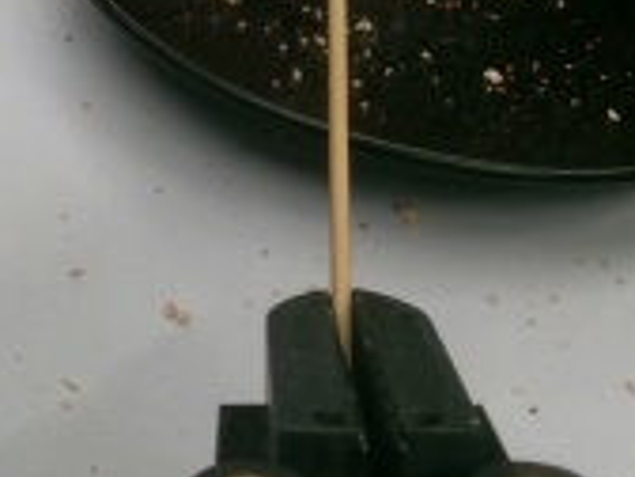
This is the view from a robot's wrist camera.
1. Estimate how far the spot at pixel x=156, y=372 lies from the spot at pixel x=614, y=96 in the physical scene.
Best guess: 0.13 m.
2. Is it the spot at pixel x=614, y=96 or the spot at pixel x=406, y=319 that's closer to the camera?
That would be the spot at pixel x=406, y=319.
3. Compute the norm of the vector from the spot at pixel x=406, y=319 to the spot at pixel x=190, y=418.
It's about 0.06 m.
4. Checking: how far is the spot at pixel x=156, y=372 from my camera right now?
I'd estimate 0.15 m.
5. Tell me how far into the scene the spot at pixel x=368, y=24 sits, measured from the camera.
Roughly 0.22 m.
6. How far away from the viewer does the spot at pixel x=190, y=418 sit?
I'd say 0.14 m.
7. Work out how far the spot at pixel x=444, y=96 is from the camera's viewpoint.
The camera is 0.20 m from the spot at pixel x=444, y=96.
